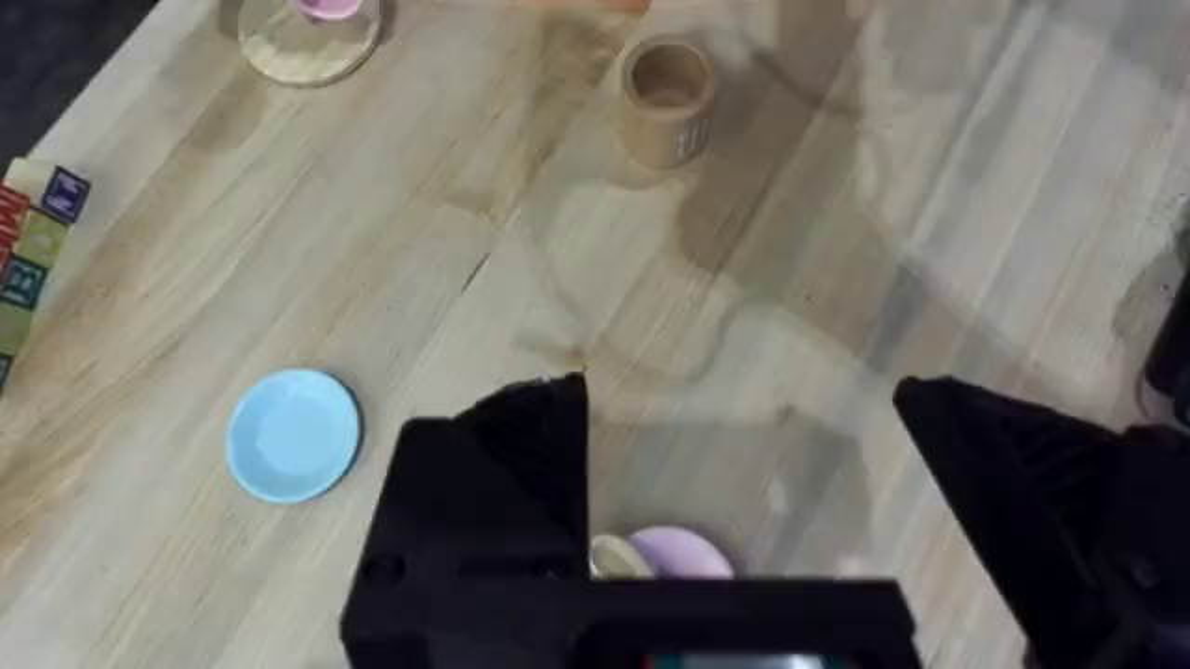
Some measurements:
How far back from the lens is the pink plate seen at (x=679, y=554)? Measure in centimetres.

37.7 centimetres.

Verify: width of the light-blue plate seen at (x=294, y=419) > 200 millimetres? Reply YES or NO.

NO.

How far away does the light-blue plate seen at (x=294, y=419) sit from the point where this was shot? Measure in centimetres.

40.6 centimetres.

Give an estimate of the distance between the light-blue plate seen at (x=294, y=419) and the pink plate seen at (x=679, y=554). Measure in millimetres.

240 millimetres.

